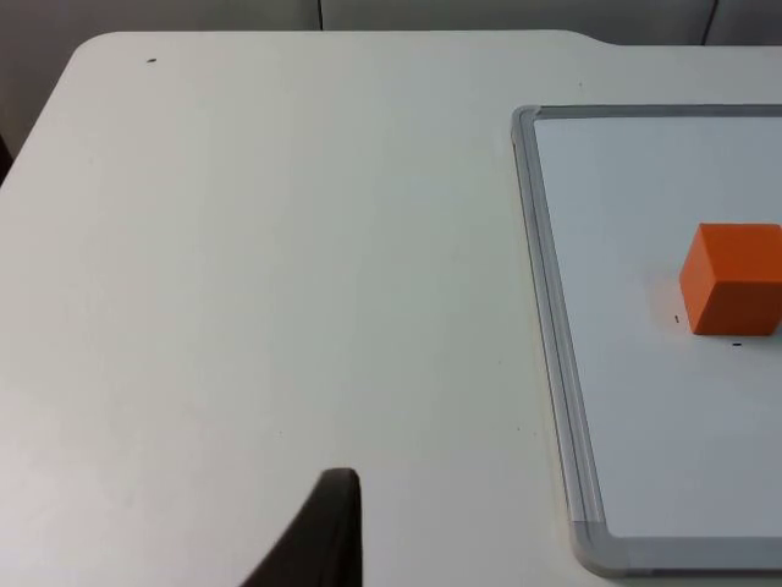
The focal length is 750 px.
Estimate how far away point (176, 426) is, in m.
0.44
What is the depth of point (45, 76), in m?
0.83
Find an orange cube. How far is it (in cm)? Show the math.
Pixel: (733, 279)
Edge pixels: (730, 223), (730, 335)
Apparent size = 335 - 223 = 112 px
Real size ~ 7.0 cm
Depth = focal length * real size / apparent size = 750 * 7.0 / 112 = 46.9 cm
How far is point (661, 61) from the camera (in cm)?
70.2
